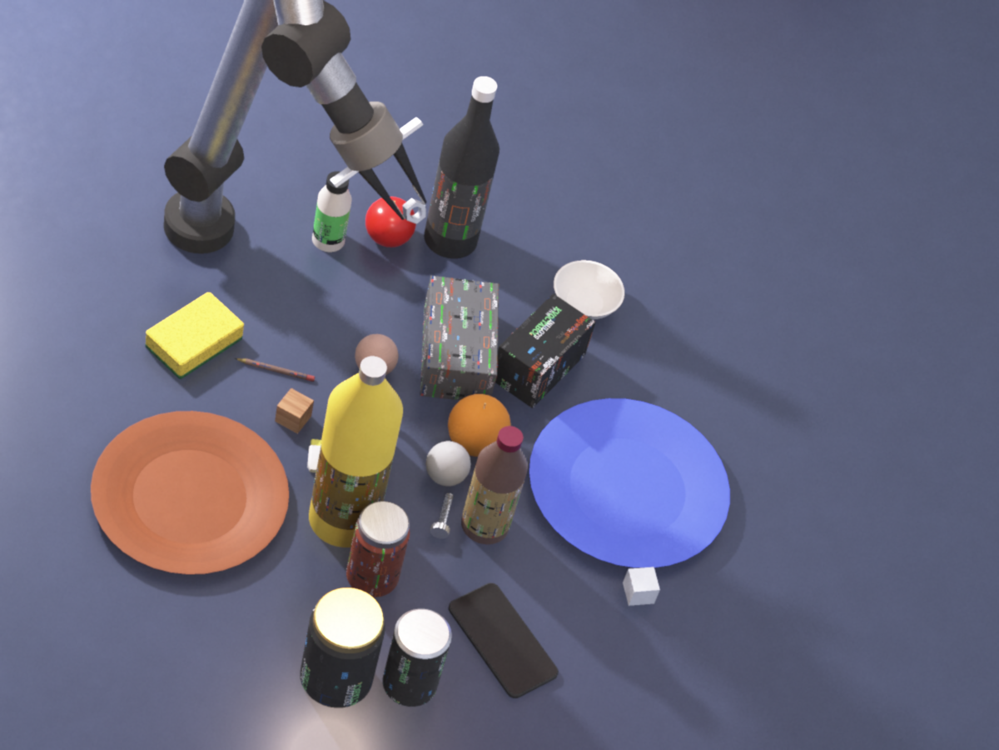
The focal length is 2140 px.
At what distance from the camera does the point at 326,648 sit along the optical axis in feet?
7.925

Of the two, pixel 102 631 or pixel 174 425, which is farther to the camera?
pixel 174 425

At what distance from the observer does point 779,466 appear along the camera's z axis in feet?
9.312

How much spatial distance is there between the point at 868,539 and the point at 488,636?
541 millimetres

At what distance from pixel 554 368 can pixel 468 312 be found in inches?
5.44

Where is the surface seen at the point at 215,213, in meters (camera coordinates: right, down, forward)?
(-0.381, -0.216, 2.869)

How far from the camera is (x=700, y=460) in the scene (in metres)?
2.806

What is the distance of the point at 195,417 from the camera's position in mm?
2710

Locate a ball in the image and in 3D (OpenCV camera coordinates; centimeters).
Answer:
(378, 349), at (-15.7, -3.3, 277.5)

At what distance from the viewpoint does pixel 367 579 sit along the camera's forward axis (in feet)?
8.448

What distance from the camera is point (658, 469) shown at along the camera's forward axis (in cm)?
279.6

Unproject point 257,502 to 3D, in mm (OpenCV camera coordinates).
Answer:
(-300, 158, 2656)

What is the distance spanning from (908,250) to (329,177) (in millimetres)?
870

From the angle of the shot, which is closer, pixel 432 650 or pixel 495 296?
pixel 432 650

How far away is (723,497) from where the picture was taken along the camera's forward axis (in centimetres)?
277.1

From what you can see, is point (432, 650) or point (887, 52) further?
point (887, 52)

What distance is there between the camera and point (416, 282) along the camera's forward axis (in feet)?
9.603

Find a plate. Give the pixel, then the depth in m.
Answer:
(629,482), 2.775 m

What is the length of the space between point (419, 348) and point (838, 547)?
0.610 meters
